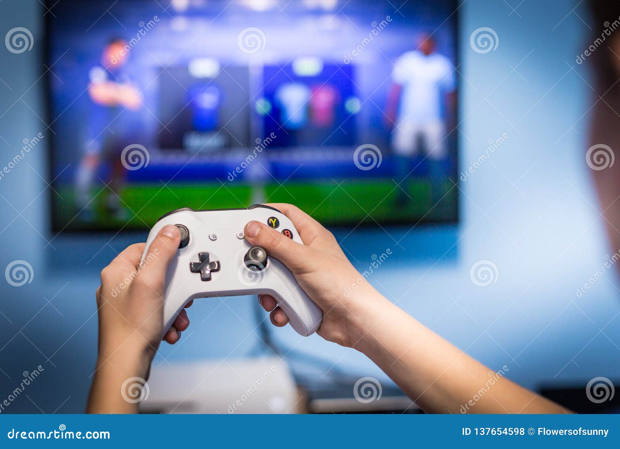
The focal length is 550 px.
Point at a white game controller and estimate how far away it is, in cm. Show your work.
Position in the image: (231, 264)
Edge pixels: (148, 233), (320, 309)
Span in the image = √((320 − 148)² + (309 − 233)²) = 188 px
True span ≈ 15.0 cm
Depth = focal length × true span ÷ span in the image = 550 × 15.0 ÷ 188 = 43.9 cm
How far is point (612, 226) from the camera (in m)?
0.54
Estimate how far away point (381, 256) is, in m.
0.57
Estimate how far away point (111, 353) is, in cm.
43.8
